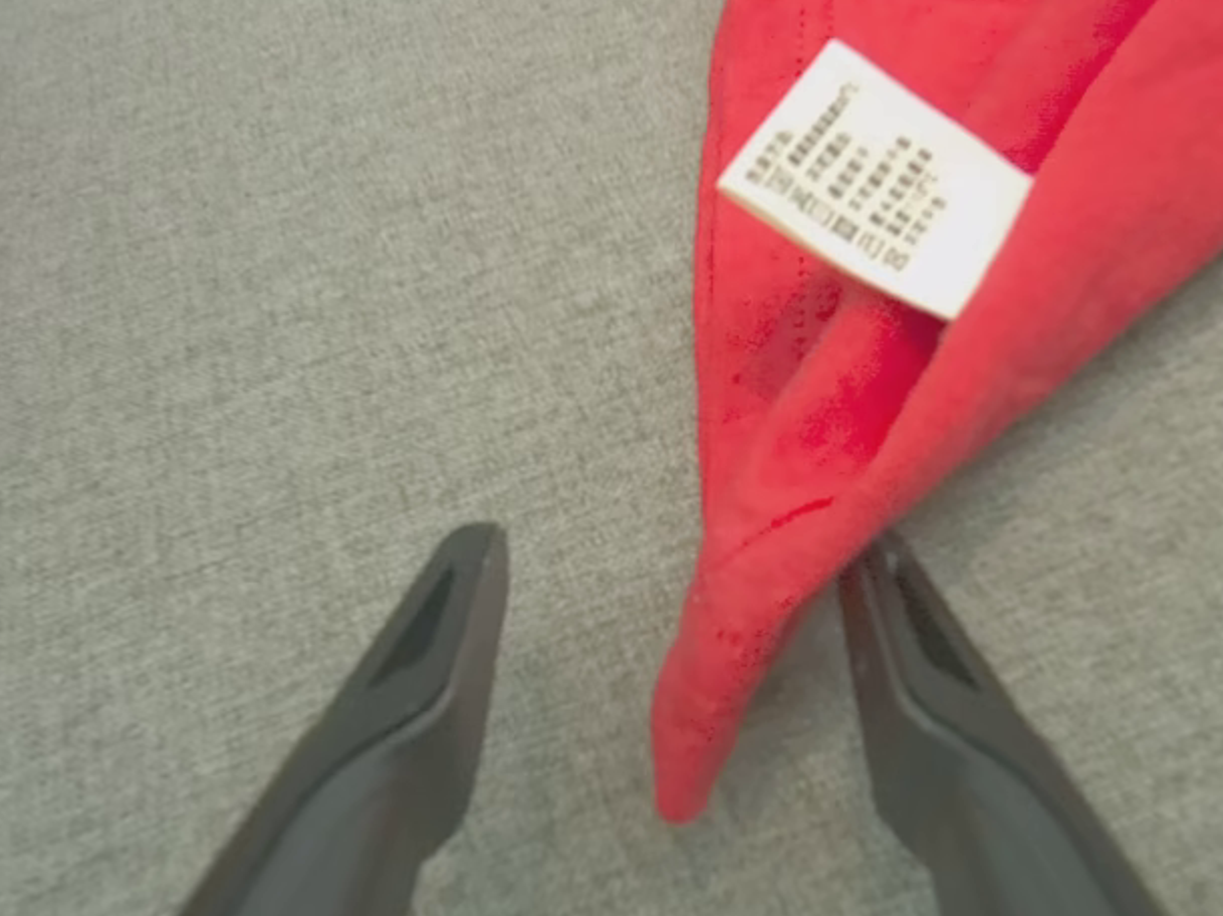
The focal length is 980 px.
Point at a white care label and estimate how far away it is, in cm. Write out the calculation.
Pixel: (860, 175)
Endpoints: (774, 113), (991, 258)
Size in pixels = √((991 − 774)² + (258 − 113)²) = 261 px
Physical size ≈ 3.0 cm
Depth = focal length × physical size ÷ size in pixels = 980 × 3.0 ÷ 261 = 11.3 cm
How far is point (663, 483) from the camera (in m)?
0.128
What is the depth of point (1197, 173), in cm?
11.9
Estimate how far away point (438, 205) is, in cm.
16.3
